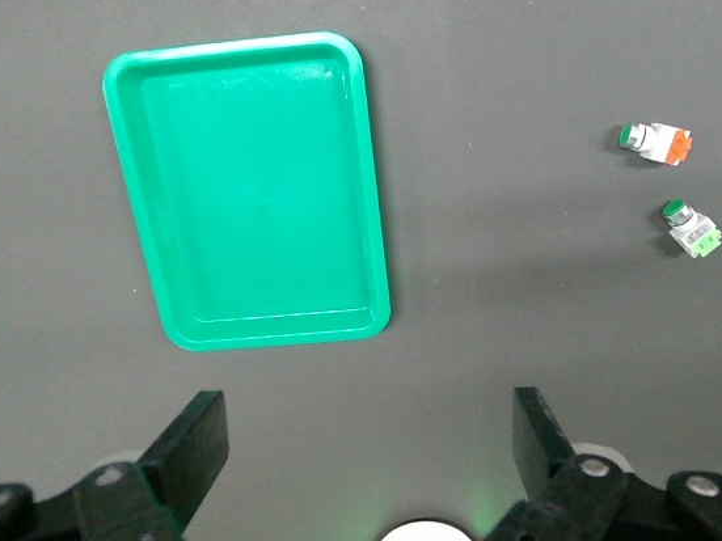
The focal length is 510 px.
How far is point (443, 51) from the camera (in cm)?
51.8
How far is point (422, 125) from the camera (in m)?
0.539
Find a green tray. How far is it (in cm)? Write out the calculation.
Position in the image: (244, 135)
Opposite edges: (229, 42), (263, 345)
Span in pixels = √((263 − 229)² + (345 − 42)²) = 305 px
Physical span ≈ 33.0 cm
Depth = focal length × physical span ÷ span in pixels = 510 × 33.0 ÷ 305 = 55.2 cm
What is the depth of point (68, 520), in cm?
10.0
